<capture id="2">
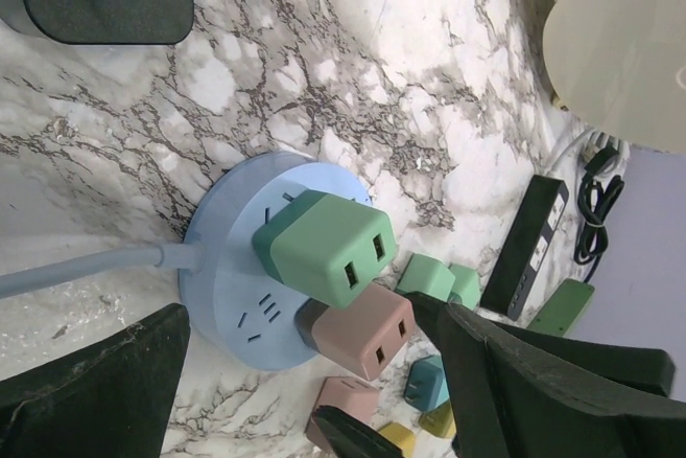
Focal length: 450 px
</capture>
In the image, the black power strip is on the right.
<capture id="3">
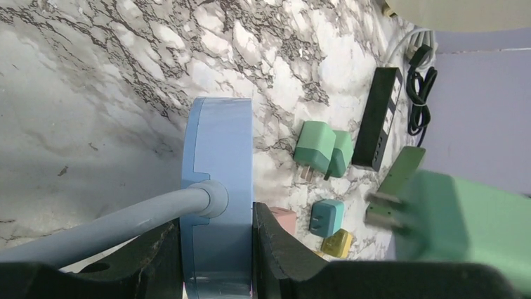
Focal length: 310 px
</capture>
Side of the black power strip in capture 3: right.
